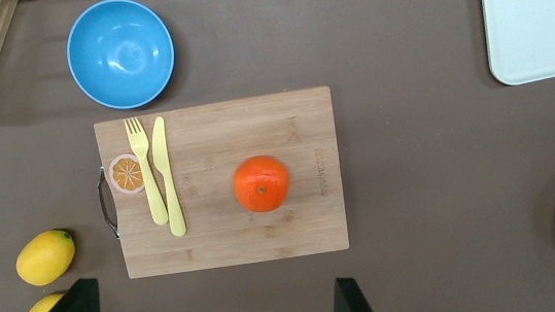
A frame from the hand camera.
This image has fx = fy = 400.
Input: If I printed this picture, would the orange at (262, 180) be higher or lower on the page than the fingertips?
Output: In the picture, the orange at (262, 180) appears higher than the fingertips.
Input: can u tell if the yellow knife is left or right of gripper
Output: Left, that's it.
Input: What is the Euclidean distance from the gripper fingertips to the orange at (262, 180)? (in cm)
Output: 34.1cm away.
